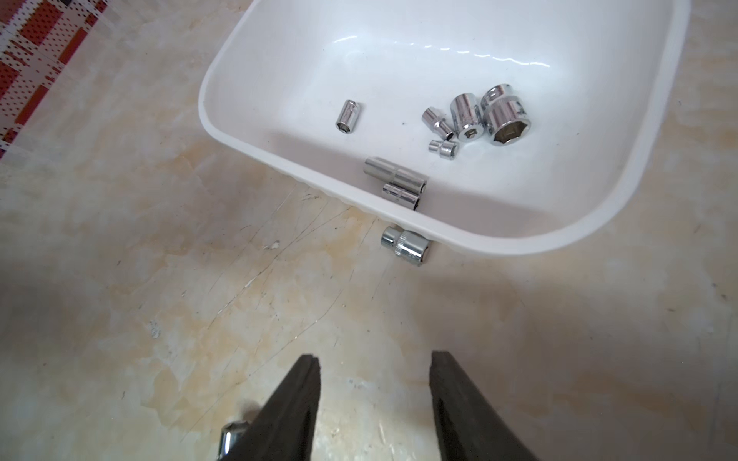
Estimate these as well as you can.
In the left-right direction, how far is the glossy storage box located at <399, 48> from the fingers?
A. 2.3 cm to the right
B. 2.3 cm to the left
A
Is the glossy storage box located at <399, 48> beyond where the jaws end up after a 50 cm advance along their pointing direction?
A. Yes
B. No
B
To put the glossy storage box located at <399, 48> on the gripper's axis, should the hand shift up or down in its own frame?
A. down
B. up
B
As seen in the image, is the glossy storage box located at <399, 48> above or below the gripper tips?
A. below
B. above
B
